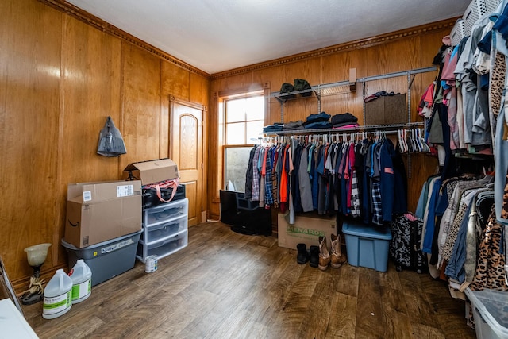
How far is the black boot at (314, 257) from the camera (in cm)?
226.0
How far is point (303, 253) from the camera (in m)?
2.350
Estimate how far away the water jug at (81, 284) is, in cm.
169.3
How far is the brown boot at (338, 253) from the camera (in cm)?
221.3
